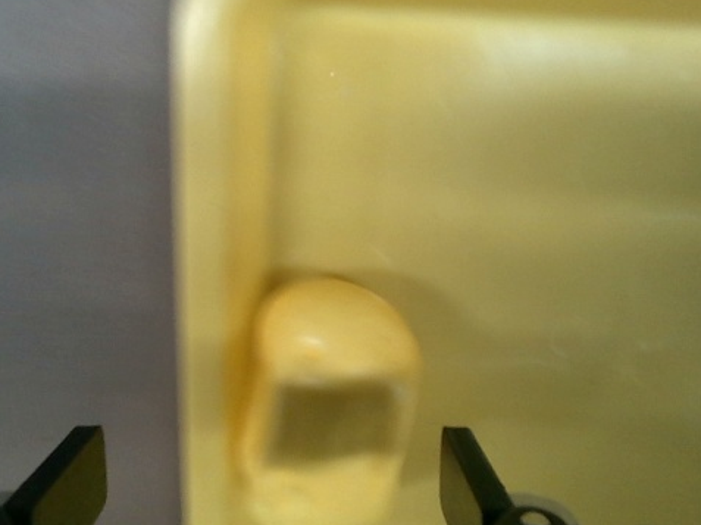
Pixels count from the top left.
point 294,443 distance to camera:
20.7 centimeters
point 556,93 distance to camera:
19.1 centimeters
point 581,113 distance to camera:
19.3 centimeters
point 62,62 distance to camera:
18.5 centimeters
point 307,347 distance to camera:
18.9 centimeters
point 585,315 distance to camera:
21.5 centimeters
